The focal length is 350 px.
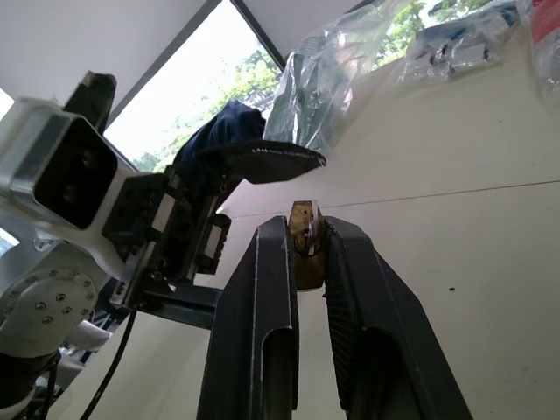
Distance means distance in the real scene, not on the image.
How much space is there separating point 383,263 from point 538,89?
1.013 feet

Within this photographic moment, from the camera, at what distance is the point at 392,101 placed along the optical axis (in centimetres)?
46.4

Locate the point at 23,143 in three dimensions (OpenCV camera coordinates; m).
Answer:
(-0.094, -0.025, 0.128)

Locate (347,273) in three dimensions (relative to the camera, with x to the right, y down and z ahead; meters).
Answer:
(0.015, 0.013, 0.070)

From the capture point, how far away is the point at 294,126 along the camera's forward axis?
1.708ft

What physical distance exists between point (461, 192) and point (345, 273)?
23.5 centimetres

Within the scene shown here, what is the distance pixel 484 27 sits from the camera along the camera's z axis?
0.381m

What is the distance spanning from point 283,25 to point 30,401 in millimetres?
872

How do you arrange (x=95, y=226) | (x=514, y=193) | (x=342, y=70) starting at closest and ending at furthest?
1. (x=95, y=226)
2. (x=514, y=193)
3. (x=342, y=70)

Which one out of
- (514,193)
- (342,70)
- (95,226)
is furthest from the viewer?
(342,70)

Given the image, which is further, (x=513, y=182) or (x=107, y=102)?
(x=513, y=182)

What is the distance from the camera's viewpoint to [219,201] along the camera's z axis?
187 millimetres

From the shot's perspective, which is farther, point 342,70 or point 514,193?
point 342,70

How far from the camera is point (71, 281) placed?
215mm

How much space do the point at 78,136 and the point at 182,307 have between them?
8.3 centimetres

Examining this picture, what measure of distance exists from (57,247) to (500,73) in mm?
412

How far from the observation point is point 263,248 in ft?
0.255

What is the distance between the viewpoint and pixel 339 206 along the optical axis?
382mm

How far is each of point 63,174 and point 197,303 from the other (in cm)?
7.3

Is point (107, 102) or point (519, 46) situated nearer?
point (107, 102)

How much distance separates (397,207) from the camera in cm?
30.6

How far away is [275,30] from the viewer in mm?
869

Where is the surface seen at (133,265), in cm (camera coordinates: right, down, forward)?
(-6.4, 2.5, 15.4)
